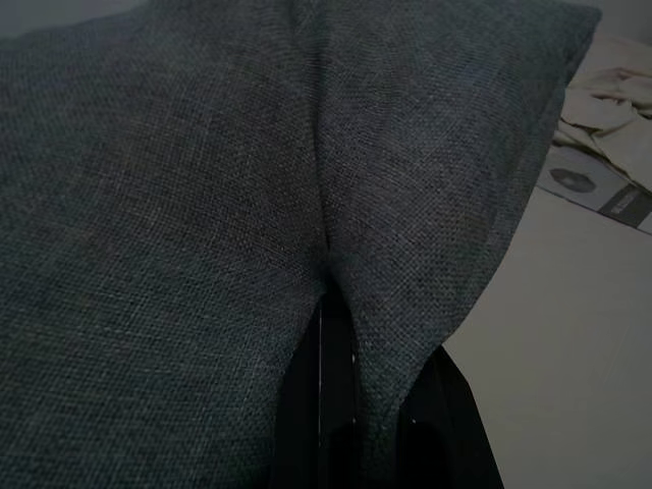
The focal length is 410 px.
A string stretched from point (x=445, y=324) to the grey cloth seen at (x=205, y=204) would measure 0.054 m.
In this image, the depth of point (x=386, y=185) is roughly 0.089 m.
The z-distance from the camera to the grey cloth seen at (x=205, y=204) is 0.087 m.
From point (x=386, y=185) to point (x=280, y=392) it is 0.047 m.
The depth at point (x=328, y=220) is 0.098 m.
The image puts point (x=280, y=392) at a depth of 0.074 m.
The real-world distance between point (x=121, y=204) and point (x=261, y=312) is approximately 0.035 m.
